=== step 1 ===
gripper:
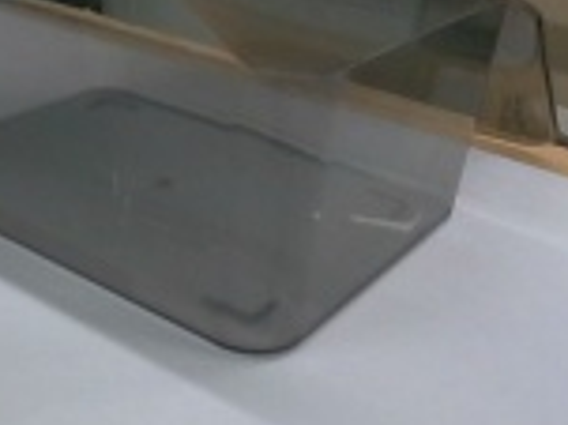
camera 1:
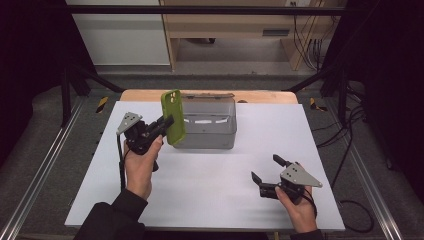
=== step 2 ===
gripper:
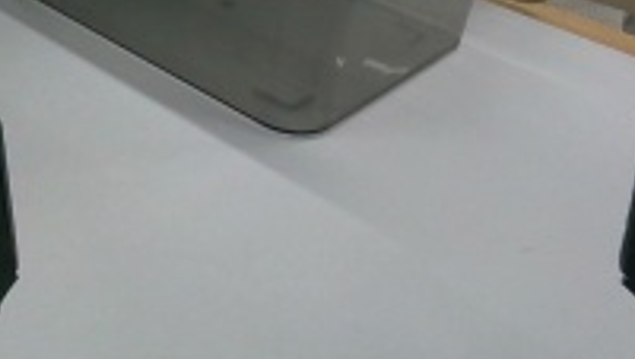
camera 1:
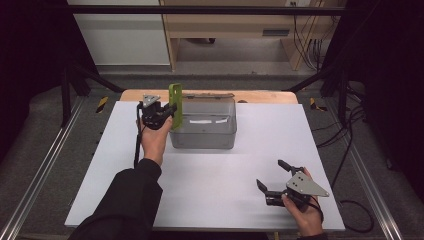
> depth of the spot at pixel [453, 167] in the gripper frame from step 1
13.8 inches
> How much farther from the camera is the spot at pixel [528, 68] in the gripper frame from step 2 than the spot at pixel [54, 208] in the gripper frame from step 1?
3.4 inches
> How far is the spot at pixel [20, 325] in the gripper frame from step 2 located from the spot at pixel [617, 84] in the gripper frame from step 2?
12.8 inches
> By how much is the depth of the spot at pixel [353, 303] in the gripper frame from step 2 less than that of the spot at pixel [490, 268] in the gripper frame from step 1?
4.8 inches
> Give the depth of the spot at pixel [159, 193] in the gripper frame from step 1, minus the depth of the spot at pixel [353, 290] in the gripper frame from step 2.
1.4 inches
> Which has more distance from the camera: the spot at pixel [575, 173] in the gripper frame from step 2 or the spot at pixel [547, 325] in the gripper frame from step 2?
the spot at pixel [575, 173] in the gripper frame from step 2
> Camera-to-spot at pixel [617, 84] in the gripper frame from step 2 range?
15.1 inches
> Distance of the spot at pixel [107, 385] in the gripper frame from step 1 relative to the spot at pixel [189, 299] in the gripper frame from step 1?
1.6 inches
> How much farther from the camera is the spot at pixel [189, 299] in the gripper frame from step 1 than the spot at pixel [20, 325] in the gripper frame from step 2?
3.2 inches
